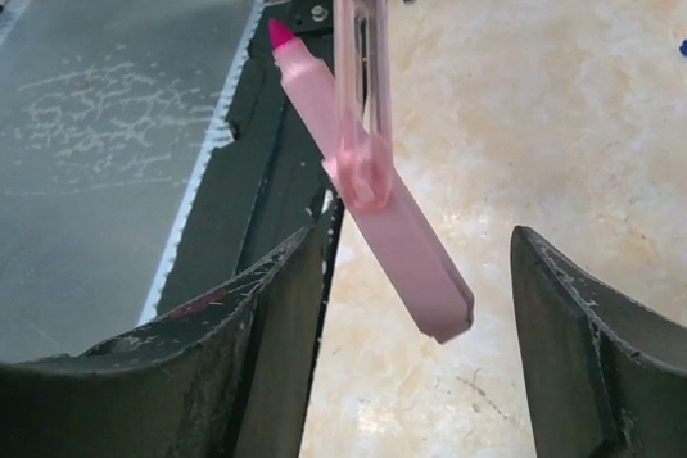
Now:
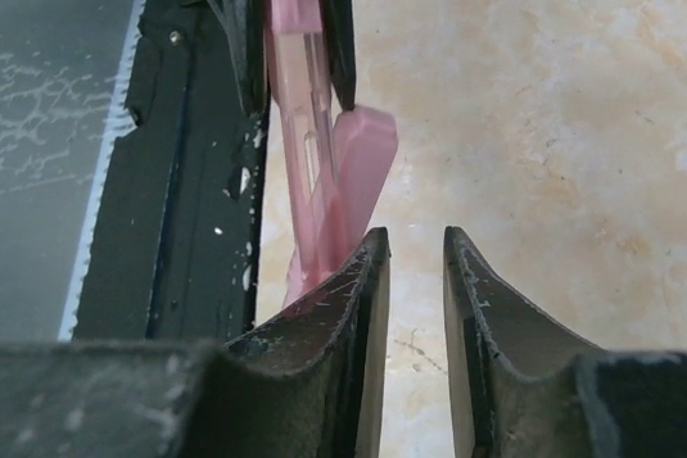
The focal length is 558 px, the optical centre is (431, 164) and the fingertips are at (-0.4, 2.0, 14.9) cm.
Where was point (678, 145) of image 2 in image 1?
out of view
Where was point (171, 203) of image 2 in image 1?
[256, 214]
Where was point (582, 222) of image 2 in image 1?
[661, 284]
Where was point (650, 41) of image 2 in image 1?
out of view
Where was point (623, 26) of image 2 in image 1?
out of view
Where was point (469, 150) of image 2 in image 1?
[549, 199]
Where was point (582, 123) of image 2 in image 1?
[668, 185]
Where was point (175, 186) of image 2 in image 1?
[261, 199]
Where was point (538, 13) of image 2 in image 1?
[631, 72]
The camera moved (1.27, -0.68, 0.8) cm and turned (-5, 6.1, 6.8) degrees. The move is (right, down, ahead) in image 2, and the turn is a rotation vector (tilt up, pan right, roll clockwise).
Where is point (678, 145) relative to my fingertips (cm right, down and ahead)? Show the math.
Same point in image 1: out of view, so can't triangulate
Depth: about 28.8 cm
Right of the camera = (x - centre x) * depth / focal length = (678 - 431) * 28.8 / 558 = 12.7 cm
Down from the camera = (y - centre y) * depth / focal length = (145 - 164) * 28.8 / 558 = -1.0 cm
Offset = (right, down, depth) - fingertips = (12.7, -1.0, 28.8) - (-0.4, 2.0, 14.9) = (13.1, -3.0, 13.9) cm
Would the fingertips close on that exact spot? no
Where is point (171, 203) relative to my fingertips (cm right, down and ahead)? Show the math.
Same point in image 1: (256, 214)
Lens distortion: small, but the point shifts too little to triangulate reliably
Depth: about 35.7 cm
Right of the camera: about -16.8 cm
Down from the camera: about 2.5 cm
Offset = (right, down, depth) - fingertips = (-16.8, 2.5, 35.7) - (-0.4, 2.0, 14.9) = (-16.4, 0.5, 20.8) cm
Would the fingertips close on that exact spot? no
